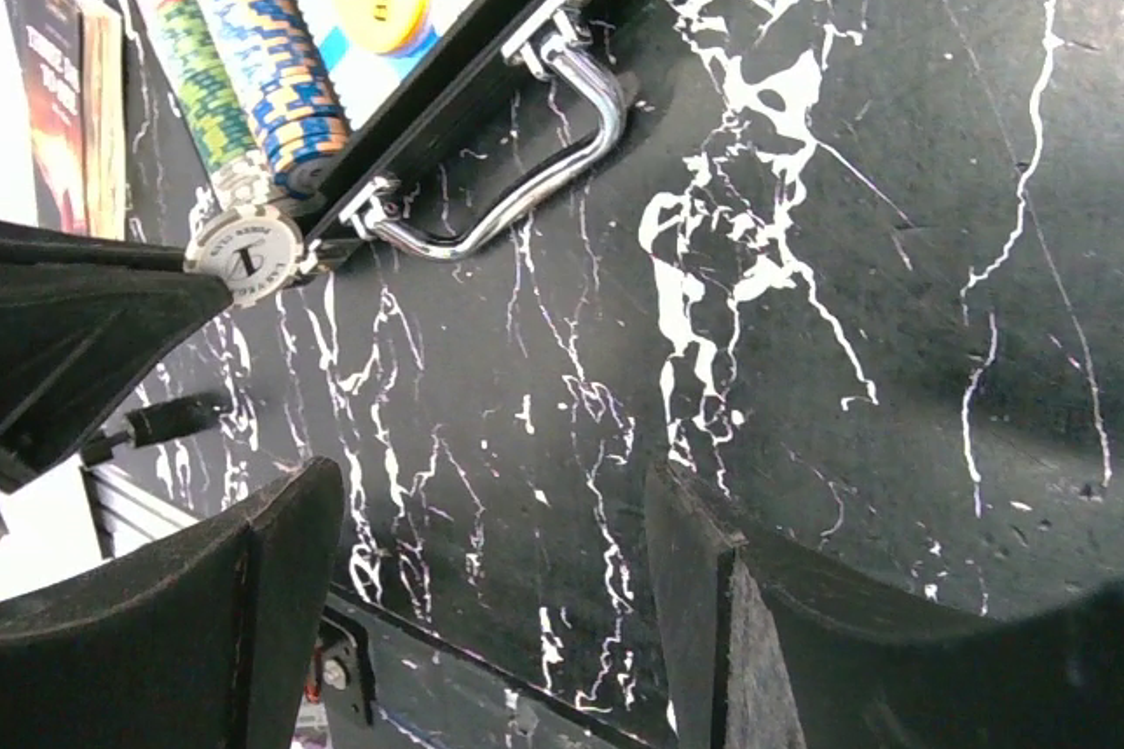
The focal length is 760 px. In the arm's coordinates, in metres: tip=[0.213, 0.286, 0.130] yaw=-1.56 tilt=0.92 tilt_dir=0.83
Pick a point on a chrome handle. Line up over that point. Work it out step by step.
Chrome handle: pixel (545, 48)
Where the gripper would land: (760, 362)
Gap right in the picture ≈ -0.057 m
Gap up in the picture ≈ 0.090 m
Picture right, in the arm's axes = (cos(yaw), sin(yaw)) = (cos(-1.56), sin(-1.56)) = (0.011, -1.000)
Picture up, in the arm's axes = (-sin(yaw), cos(yaw)) = (1.000, 0.011)
Move = gap right · picture right + gap up · picture up = -0.057 · (0.011, -1.000) + 0.090 · (1.000, 0.011) = (0.089, 0.058) m
Target = tip + move = (0.213, 0.286) + (0.089, 0.058) = (0.302, 0.344) m
Distance to move = √(0.089² + 0.058²) = 0.106 m
Already lined up (within 0.02 m)? 0.106 ≥ 0.02, so no
